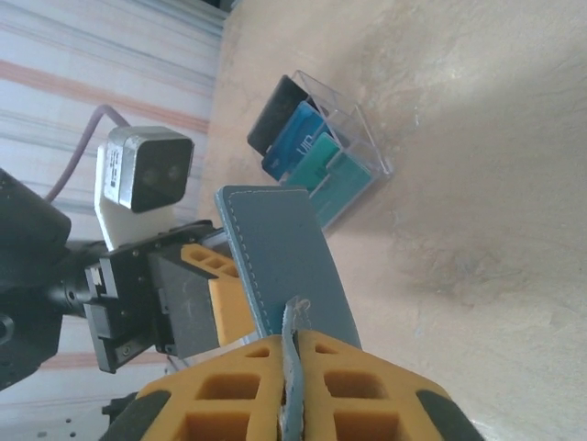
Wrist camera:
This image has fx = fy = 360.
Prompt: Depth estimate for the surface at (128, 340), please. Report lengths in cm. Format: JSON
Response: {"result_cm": 19.8}

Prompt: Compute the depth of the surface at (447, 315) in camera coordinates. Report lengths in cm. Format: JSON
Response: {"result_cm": 23.9}

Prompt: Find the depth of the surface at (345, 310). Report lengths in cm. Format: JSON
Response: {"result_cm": 14.1}

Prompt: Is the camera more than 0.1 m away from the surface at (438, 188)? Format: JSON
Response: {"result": true}

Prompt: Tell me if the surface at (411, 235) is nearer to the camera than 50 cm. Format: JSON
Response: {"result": true}

